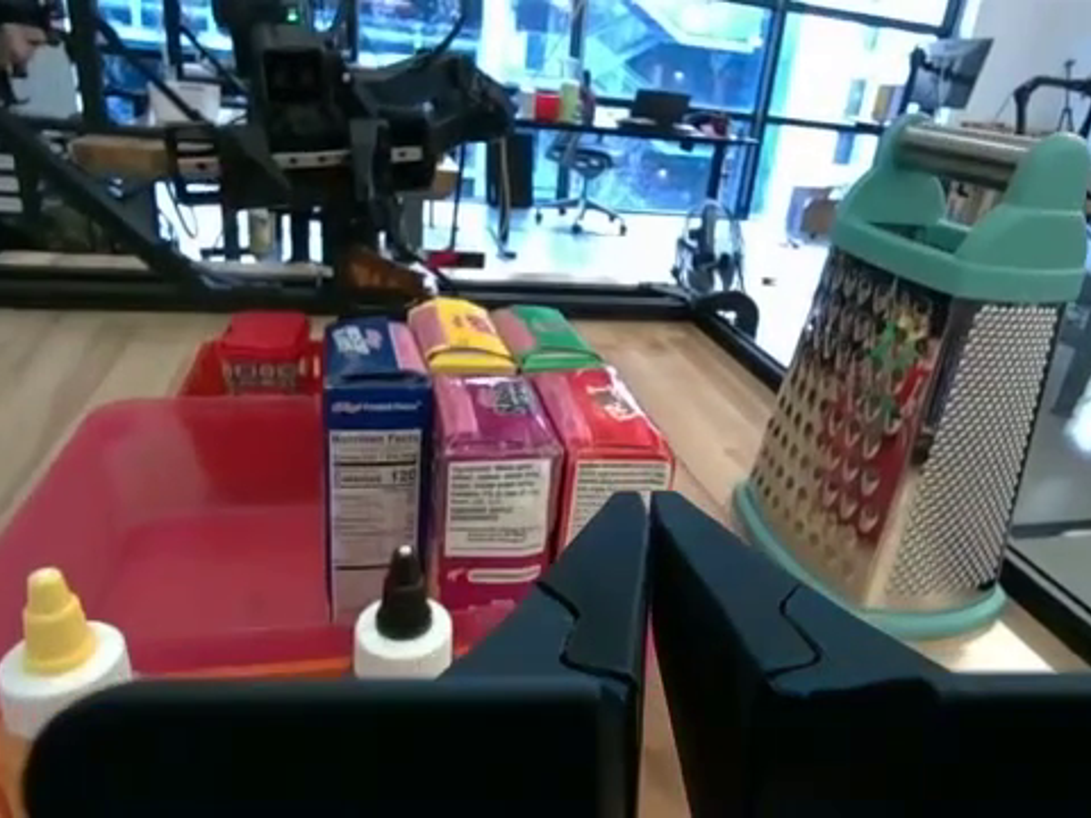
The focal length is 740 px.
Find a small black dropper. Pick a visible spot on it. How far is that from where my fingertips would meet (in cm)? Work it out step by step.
Where the fingertips would meet: pixel (664, 531), depth ≈ 10.9 cm
Small black dropper: pixel (405, 616), depth ≈ 20.0 cm
Ahead = object depth − fingertip depth = 20.0 − 10.9 = 9.1 cm
Right of the fingertips ≈ -6.1 cm
Down from the fingertips ≈ 3.9 cm
Straight-line distance = √(ahead² + right² + down²) = √(9.1² + (-6.1)² + 3.9²) = 11.6 cm
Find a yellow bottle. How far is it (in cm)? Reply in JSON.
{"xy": [67, 660], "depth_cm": 17.3}
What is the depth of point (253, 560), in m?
0.38
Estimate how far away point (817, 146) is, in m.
4.18
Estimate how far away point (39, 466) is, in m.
0.43
